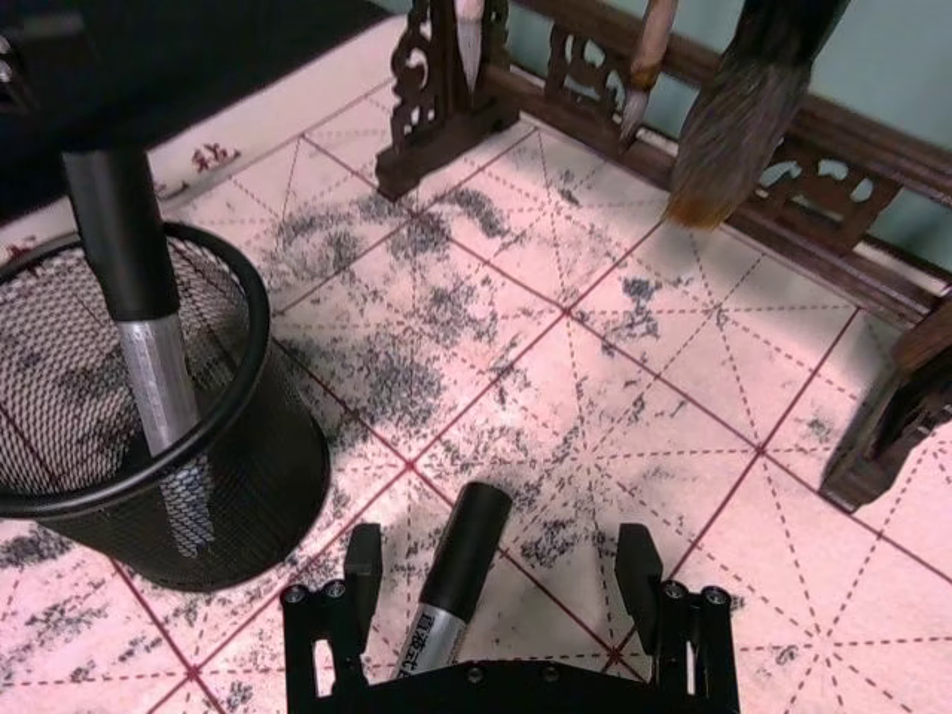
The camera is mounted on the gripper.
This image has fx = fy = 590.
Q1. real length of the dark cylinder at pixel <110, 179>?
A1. close to 4.4 cm

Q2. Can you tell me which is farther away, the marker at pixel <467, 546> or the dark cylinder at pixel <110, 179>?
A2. My answer is the marker.

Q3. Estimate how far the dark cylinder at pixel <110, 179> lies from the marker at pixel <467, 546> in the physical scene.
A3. Just about 15.0 cm.

